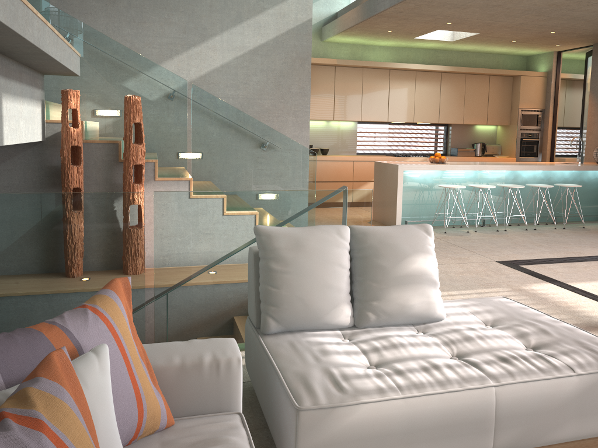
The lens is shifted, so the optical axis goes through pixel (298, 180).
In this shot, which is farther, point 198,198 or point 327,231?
point 198,198

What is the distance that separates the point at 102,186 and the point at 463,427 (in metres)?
3.81

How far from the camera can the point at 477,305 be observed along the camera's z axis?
286cm

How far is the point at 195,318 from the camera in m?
3.02

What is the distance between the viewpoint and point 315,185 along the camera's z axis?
538cm

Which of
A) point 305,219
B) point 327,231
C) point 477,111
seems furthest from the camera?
point 477,111

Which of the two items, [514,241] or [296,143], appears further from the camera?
[514,241]

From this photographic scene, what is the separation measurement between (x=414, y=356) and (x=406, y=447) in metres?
0.40

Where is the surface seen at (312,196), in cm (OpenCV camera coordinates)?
(8, 10, 314)

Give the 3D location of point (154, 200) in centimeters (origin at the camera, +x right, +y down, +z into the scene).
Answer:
(-81, 11, 289)

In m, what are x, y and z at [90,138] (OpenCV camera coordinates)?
(-1.91, -0.39, 4.75)

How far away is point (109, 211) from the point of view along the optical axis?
2.83m

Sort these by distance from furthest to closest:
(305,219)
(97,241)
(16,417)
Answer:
1. (305,219)
2. (97,241)
3. (16,417)

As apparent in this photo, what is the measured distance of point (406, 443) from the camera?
1864 millimetres

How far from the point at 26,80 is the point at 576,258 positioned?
566cm

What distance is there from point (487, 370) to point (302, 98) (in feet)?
16.3

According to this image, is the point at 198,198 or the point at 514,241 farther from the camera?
the point at 514,241

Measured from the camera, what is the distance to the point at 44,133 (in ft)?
14.8

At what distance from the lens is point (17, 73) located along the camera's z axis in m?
3.62

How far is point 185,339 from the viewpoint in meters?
3.02

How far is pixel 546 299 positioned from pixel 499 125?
687 cm

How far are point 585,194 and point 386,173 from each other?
3.39 m

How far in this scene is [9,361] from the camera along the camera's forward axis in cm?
120
